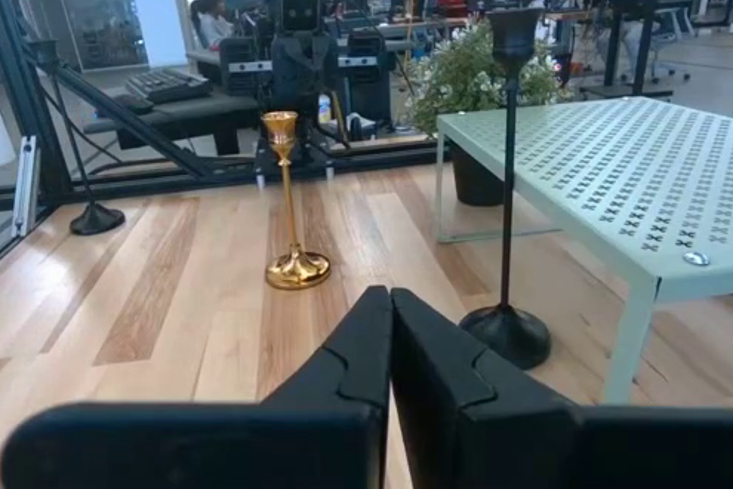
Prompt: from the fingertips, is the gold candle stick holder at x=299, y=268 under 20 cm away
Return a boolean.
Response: false

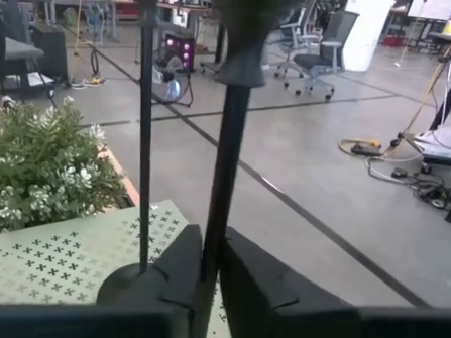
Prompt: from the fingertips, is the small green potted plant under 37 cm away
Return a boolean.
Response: true

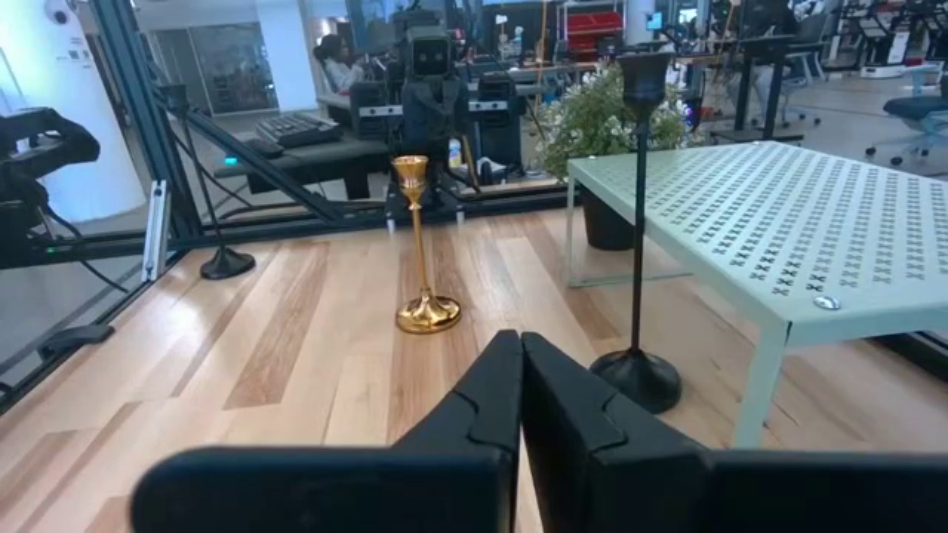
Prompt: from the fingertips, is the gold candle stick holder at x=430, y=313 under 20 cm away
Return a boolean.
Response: false

